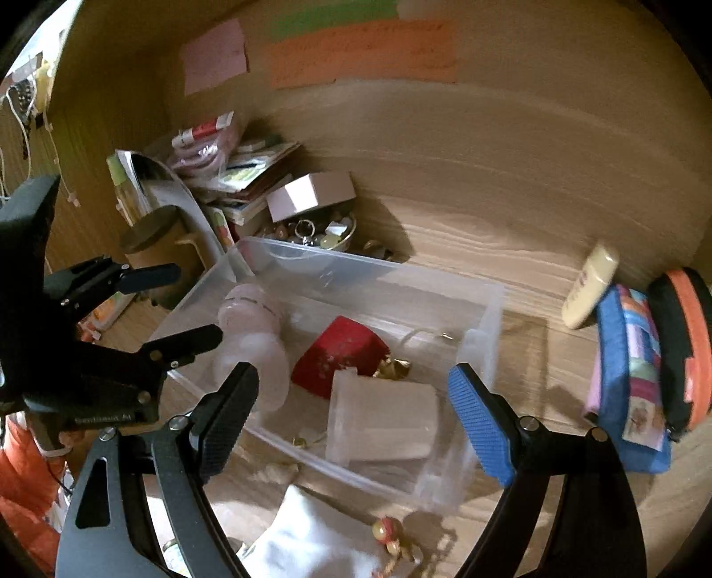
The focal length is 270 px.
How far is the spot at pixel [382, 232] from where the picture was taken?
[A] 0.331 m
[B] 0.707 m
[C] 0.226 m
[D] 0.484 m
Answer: [A] 0.331 m
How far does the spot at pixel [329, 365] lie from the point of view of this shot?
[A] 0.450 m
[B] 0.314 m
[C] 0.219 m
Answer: [C] 0.219 m
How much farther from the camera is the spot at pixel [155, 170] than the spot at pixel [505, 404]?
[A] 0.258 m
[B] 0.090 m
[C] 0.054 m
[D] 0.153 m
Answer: [D] 0.153 m
